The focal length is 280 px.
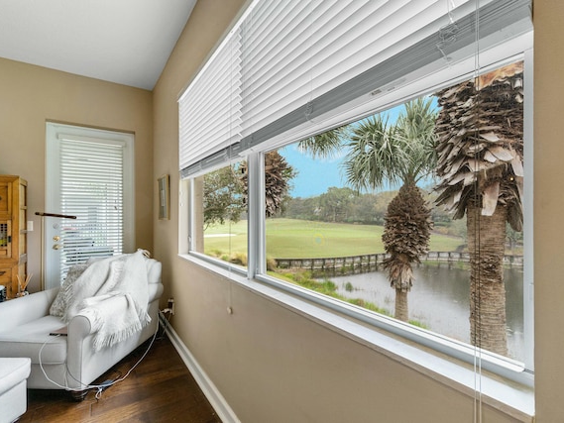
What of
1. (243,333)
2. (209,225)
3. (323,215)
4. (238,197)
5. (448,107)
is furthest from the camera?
(209,225)

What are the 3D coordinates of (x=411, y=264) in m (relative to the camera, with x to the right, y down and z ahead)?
(0.37, 0.15, 0.78)

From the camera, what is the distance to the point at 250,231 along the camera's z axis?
1.51 meters

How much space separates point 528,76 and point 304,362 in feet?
3.41

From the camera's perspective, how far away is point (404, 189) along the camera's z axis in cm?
79

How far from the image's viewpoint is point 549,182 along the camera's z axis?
0.46m

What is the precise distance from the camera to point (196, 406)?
1.79m

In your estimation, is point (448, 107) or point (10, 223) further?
point (10, 223)

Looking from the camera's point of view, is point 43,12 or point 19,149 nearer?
point 43,12

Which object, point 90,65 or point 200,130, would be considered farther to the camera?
point 90,65

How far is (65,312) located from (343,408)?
2.28 meters

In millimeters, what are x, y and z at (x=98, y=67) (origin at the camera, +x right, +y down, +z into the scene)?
(-1950, -1532, 3029)

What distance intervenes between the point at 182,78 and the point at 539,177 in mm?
2612

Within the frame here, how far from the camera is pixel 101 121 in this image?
10.8 feet

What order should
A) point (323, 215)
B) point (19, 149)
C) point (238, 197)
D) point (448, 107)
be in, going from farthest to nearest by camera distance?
point (19, 149) > point (238, 197) > point (323, 215) > point (448, 107)

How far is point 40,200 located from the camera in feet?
9.85

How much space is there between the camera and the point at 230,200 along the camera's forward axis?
1.93 metres

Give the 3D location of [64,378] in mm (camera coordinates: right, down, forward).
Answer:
(-1406, 1088, 1851)

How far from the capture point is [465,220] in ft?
2.19

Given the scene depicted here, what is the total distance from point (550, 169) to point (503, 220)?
18cm

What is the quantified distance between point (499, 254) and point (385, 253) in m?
0.29

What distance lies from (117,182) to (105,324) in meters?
2.04

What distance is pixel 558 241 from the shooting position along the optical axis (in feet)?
1.48
